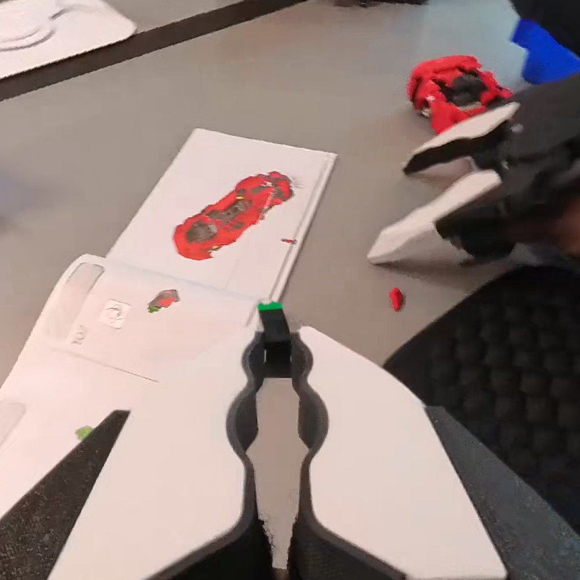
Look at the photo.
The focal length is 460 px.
> How far is pixel (98, 150) from where the picture was taken?
About 412 mm
> Depth reading at pixel (465, 414)?
About 232 mm
> Depth estimate for pixel (115, 425), please.
About 88 mm
> Now determine: pixel (315, 464) or pixel (10, 502), which is farther from the camera?
Pixel (10, 502)
